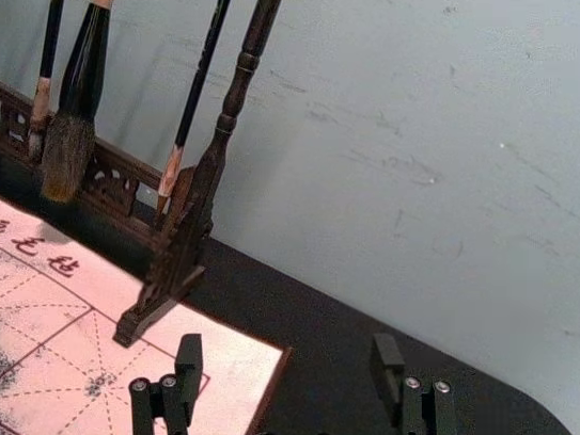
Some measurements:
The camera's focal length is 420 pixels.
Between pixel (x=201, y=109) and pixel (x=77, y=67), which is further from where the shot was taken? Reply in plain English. Pixel (x=201, y=109) is further away.
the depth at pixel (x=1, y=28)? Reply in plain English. 17.3 inches from the camera.
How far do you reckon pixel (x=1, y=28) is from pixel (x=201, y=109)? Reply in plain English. Roughly 9.8 inches in a straight line.
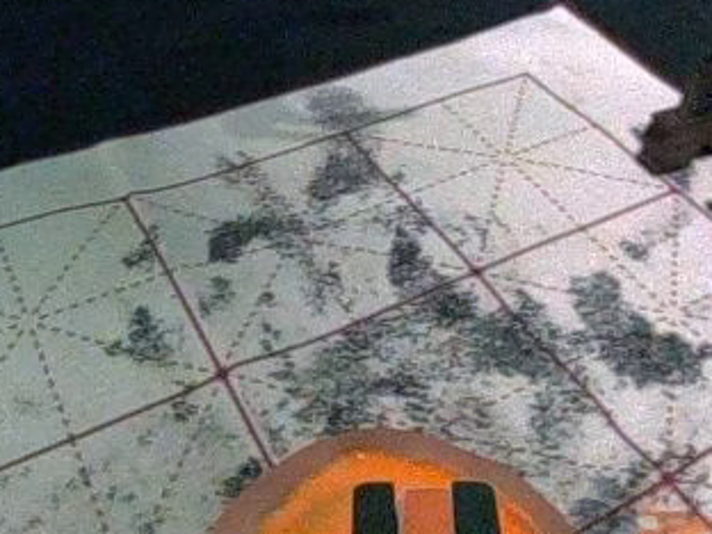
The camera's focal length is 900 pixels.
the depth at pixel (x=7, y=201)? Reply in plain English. 13.9 inches from the camera.
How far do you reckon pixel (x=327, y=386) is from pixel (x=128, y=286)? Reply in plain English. Roughly 3.3 inches in a straight line.
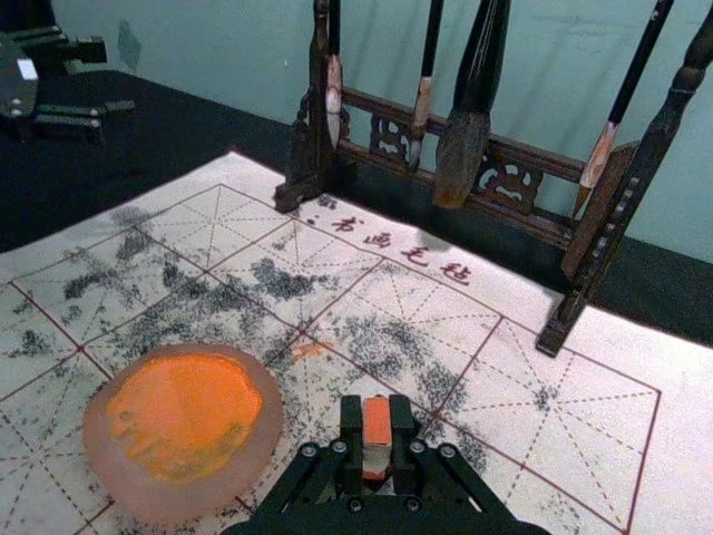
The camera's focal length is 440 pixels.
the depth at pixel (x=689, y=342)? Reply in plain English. 11.4 inches from the camera.
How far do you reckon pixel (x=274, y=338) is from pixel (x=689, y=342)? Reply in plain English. Roughly 10.9 inches in a straight line.
